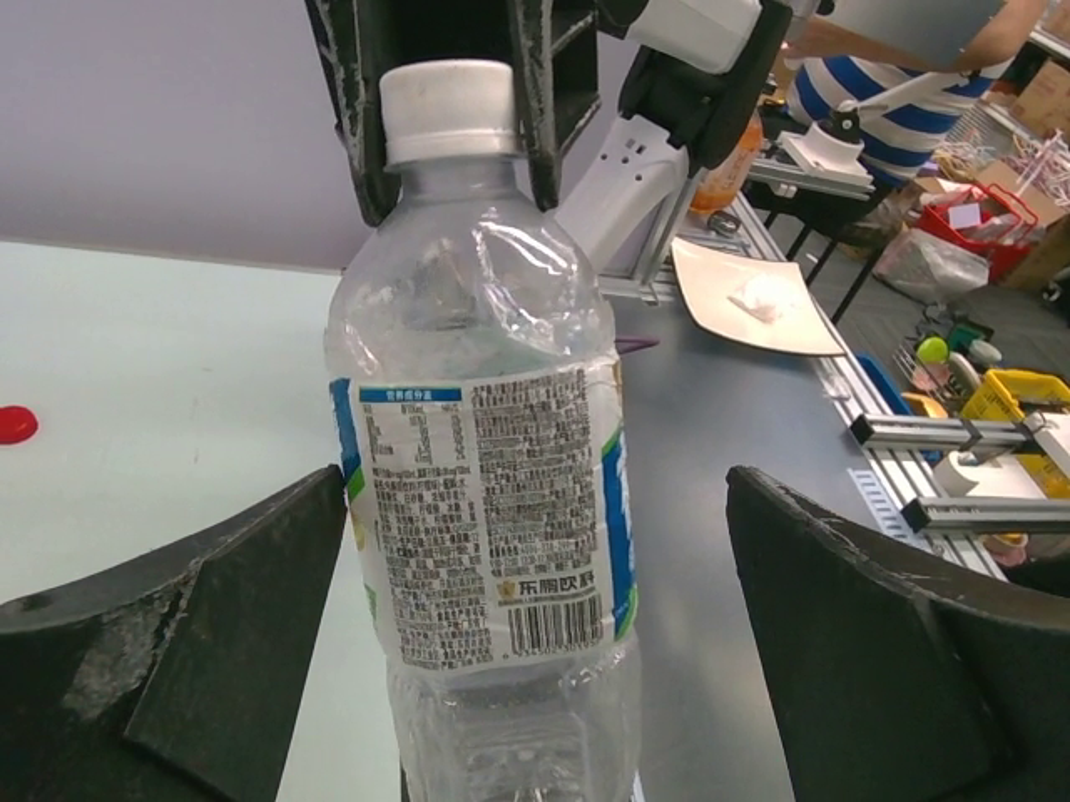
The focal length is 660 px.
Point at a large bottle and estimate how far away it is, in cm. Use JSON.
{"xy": [473, 358], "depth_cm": 13.0}
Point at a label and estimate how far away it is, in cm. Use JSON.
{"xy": [489, 483], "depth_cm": 13.5}
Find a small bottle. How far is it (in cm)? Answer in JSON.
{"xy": [723, 182], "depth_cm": 103.1}
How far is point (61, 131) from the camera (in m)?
0.653
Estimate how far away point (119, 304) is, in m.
0.635
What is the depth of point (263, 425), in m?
0.583
